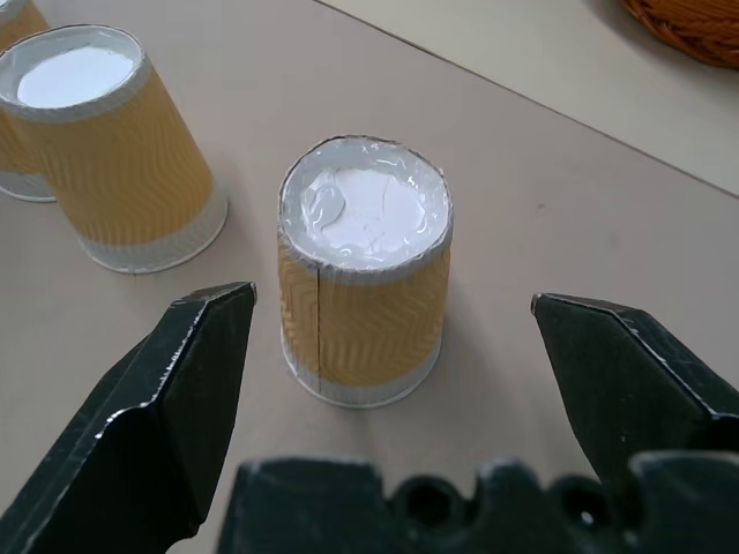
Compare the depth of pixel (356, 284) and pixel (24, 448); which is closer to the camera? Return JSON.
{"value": "pixel (356, 284)"}

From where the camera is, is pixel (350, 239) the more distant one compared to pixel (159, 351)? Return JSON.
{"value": true}

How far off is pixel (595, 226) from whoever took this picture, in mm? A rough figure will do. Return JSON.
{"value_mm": 233}

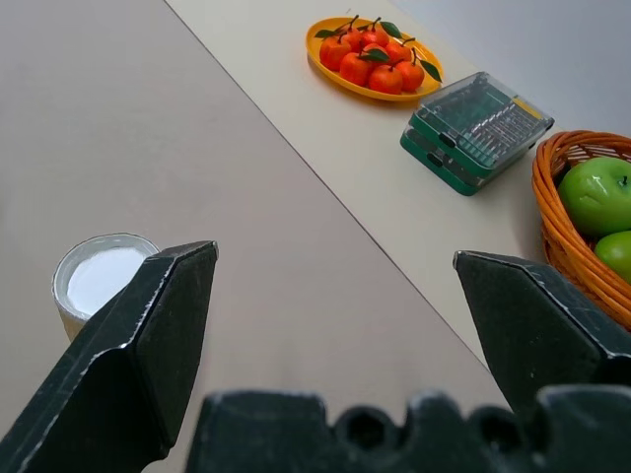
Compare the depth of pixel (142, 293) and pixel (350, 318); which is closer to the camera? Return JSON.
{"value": "pixel (142, 293)"}

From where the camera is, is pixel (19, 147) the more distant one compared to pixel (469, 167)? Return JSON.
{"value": false}

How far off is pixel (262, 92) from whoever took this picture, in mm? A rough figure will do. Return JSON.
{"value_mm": 452}

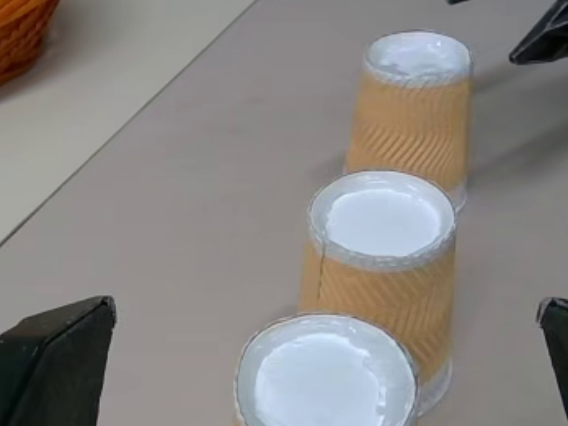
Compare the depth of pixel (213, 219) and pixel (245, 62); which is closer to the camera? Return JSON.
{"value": "pixel (213, 219)"}

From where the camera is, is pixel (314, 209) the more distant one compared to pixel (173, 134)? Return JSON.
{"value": false}

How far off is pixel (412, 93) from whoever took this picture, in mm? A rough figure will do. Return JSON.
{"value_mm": 303}

